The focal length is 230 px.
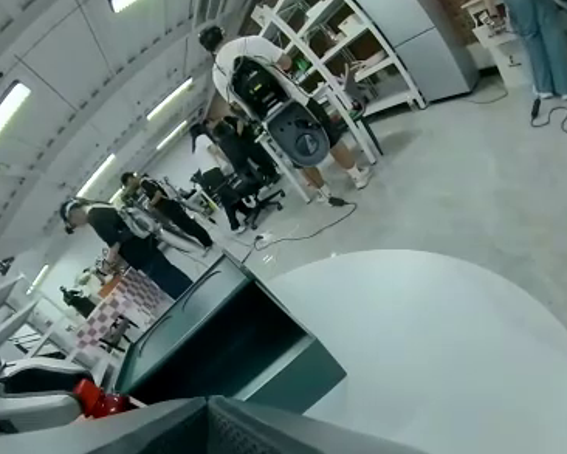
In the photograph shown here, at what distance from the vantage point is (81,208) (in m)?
1.392

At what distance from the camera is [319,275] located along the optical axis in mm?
303

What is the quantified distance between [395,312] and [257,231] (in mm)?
2535

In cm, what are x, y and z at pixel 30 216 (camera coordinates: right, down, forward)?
(-452.4, -50.9, 275.4)

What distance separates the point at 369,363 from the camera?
17.5 cm

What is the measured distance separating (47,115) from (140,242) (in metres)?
2.420

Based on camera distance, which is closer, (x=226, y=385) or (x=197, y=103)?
(x=226, y=385)

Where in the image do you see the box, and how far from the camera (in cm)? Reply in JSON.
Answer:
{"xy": [231, 338], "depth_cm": 26.3}

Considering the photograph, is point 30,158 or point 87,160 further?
point 87,160

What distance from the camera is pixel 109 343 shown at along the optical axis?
4.935ft

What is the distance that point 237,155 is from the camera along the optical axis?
261.1 cm

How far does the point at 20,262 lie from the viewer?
315.5 centimetres

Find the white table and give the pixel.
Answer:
(454,369)

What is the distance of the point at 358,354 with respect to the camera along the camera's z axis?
0.187m

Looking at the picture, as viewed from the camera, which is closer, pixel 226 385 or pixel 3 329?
pixel 226 385

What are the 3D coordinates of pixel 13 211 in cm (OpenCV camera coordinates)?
(-396.6, -53.1, 209.5)

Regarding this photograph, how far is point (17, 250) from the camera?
258.2cm

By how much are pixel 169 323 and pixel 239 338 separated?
0.125 meters

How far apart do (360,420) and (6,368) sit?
0.334 metres
